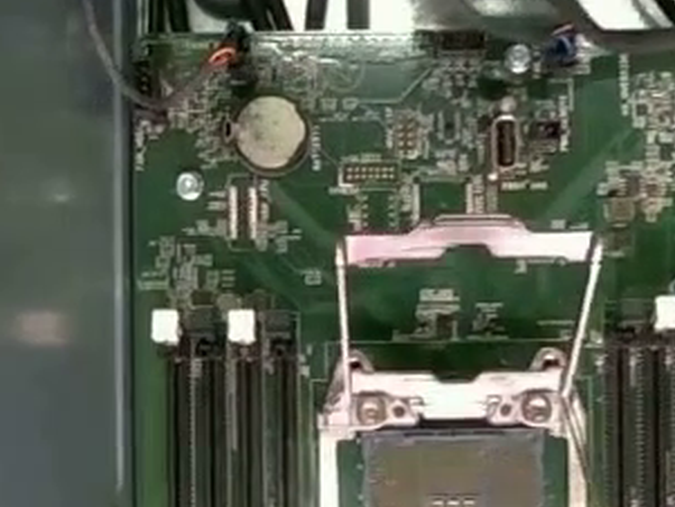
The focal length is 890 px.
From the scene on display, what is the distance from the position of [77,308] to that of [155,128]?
6.6 centimetres

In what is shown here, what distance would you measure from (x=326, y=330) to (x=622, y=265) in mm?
87

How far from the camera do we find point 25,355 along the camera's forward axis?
185mm

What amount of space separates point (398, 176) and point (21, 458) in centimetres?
12.8

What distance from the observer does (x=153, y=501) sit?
0.822 ft

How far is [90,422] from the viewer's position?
0.224 meters

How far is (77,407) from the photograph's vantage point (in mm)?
216

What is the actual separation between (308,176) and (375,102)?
2.9cm

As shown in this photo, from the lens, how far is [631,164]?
0.254 metres

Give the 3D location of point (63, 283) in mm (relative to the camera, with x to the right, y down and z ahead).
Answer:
(-63, 7, 209)

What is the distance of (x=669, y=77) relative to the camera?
0.255 metres

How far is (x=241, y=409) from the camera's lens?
250 millimetres

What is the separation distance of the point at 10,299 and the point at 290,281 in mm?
93

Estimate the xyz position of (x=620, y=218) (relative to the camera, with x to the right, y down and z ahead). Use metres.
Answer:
(0.081, -0.010, 0.251)

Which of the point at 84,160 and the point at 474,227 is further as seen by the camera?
the point at 84,160

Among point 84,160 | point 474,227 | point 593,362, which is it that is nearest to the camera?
point 474,227

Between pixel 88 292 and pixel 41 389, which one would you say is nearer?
pixel 41 389

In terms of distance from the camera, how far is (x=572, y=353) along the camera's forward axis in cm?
24.4

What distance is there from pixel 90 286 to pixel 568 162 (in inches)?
5.34

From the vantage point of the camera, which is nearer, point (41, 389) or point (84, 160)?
point (41, 389)

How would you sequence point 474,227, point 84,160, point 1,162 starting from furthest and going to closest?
point 84,160 → point 474,227 → point 1,162

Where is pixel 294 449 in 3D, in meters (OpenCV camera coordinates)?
(-0.012, 0.056, 0.249)

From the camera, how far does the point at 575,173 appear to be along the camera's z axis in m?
0.254
